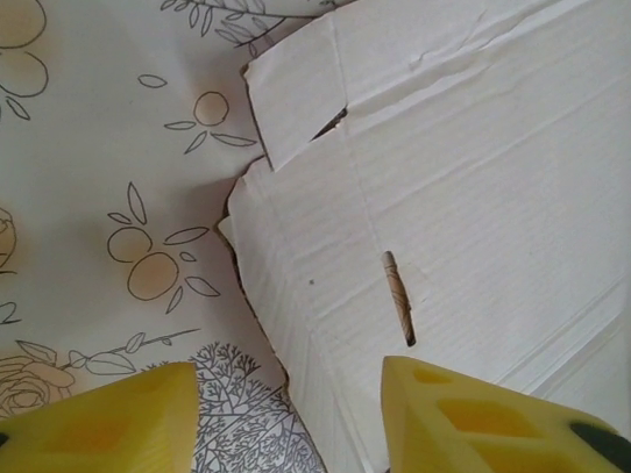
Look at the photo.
Q: The creased whitish sheet at (79, 135) or the creased whitish cardboard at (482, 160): which one is nearer the fingertips?
A: creased whitish sheet
